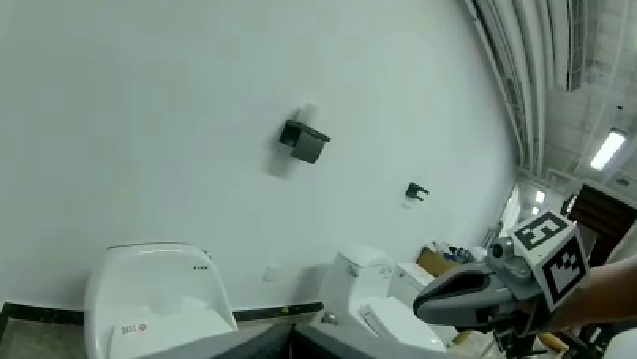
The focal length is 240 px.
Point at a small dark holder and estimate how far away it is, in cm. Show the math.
Location: (302, 139)
Edge pixels: (281, 131), (320, 152)
Size in pixels = sqrt((320 - 281)^2 + (152 - 131)^2) = 44 px
Actual size: about 18.3 cm
Depth = focal length * actual size / size in pixels = 240 * 18.3 / 44 = 99.8 cm
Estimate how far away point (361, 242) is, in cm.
159.2
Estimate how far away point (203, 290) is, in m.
0.731
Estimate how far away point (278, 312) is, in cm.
145.1
